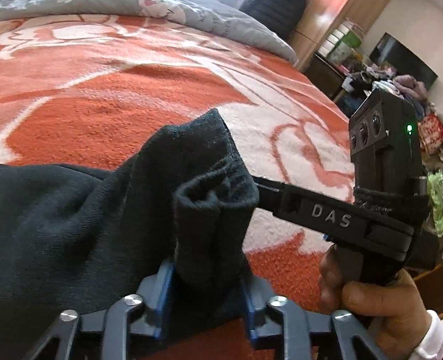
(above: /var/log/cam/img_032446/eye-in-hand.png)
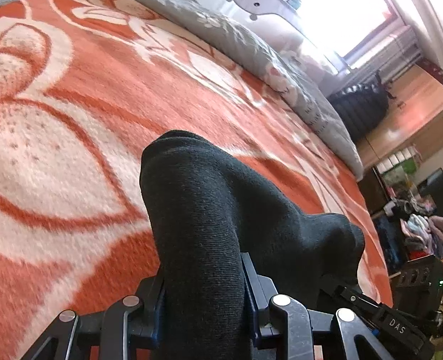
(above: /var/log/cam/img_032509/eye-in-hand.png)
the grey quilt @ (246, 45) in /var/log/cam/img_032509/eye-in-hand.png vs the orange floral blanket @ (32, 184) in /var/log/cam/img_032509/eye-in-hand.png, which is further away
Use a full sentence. Comparing the grey quilt @ (246, 45) in /var/log/cam/img_032509/eye-in-hand.png with the orange floral blanket @ (32, 184) in /var/log/cam/img_032509/eye-in-hand.png, the object at greater depth is the grey quilt.
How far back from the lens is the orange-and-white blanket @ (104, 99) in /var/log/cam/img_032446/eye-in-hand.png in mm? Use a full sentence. In camera coordinates, the orange-and-white blanket @ (104, 99) in /var/log/cam/img_032446/eye-in-hand.png has a depth of 294 mm.
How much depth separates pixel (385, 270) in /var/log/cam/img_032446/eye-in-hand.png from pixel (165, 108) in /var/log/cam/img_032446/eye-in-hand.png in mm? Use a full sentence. The depth of pixel (165, 108) in /var/log/cam/img_032446/eye-in-hand.png exceeds that of pixel (385, 270) in /var/log/cam/img_032446/eye-in-hand.png by 239 mm.
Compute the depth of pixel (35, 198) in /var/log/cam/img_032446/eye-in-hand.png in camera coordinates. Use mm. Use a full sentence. From where the picture was taken, pixel (35, 198) in /var/log/cam/img_032446/eye-in-hand.png is about 108 mm away.
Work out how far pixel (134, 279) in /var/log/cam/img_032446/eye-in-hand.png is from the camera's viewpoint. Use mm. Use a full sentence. The distance between the lens and pixel (134, 279) in /var/log/cam/img_032446/eye-in-hand.png is 108 mm.
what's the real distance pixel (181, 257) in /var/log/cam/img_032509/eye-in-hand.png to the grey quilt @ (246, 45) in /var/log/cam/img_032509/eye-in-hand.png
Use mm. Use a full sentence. Pixel (181, 257) in /var/log/cam/img_032509/eye-in-hand.png and the grey quilt @ (246, 45) in /var/log/cam/img_032509/eye-in-hand.png are 928 mm apart.
